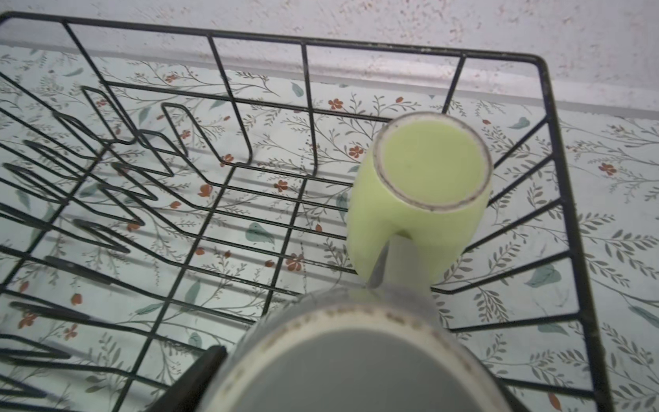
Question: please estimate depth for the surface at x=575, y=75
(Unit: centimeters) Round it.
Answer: 32cm

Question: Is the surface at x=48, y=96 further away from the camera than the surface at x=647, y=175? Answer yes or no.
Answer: yes

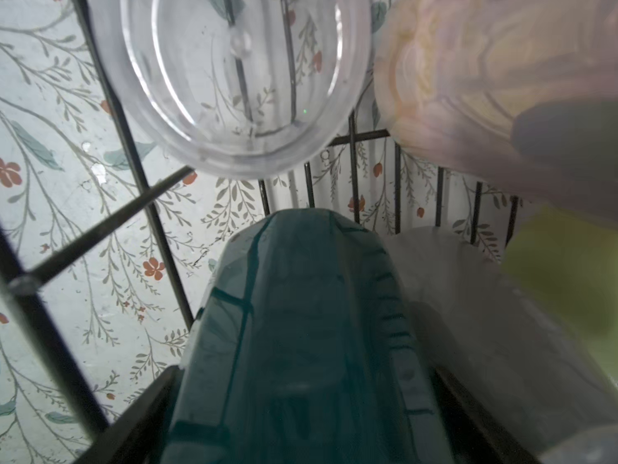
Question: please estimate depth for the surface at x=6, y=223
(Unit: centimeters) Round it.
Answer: 16cm

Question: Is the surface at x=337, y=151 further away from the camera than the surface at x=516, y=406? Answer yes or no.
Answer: yes

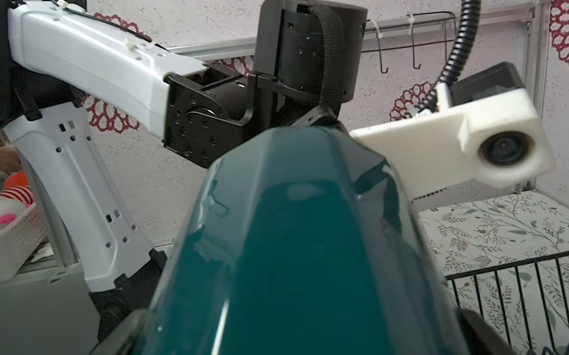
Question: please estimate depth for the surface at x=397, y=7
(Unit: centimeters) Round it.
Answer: 64cm

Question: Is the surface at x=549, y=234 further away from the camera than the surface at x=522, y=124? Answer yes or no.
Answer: yes

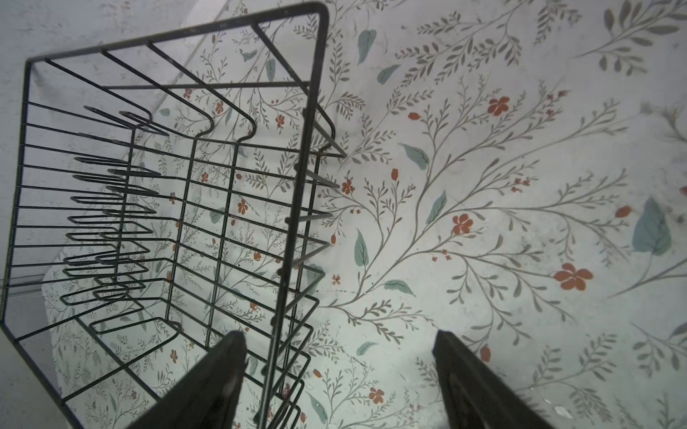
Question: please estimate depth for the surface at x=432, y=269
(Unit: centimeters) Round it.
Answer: 20cm

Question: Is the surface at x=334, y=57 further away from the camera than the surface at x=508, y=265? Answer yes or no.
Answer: yes

